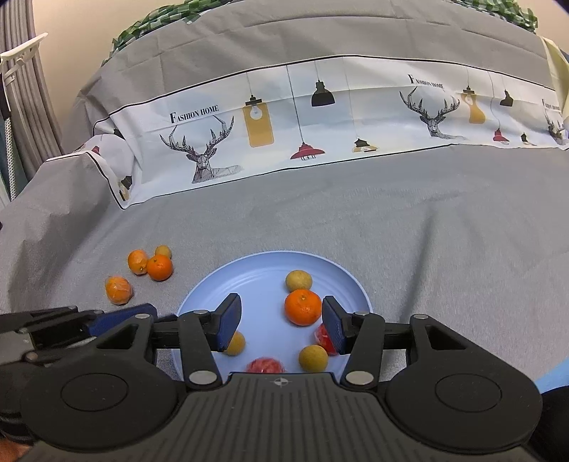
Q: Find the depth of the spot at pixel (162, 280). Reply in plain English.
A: The z-distance from the camera to the spot at pixel (162, 280) is 35.1 centimeters.
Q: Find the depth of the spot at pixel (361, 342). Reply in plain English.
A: The z-distance from the camera to the spot at pixel (361, 342) is 7.5 centimeters.
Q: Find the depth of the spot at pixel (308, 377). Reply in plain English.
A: The z-distance from the camera to the spot at pixel (308, 377) is 5.8 centimeters.
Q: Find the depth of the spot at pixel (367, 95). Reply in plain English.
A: The z-distance from the camera to the spot at pixel (367, 95) is 56.6 centimeters.
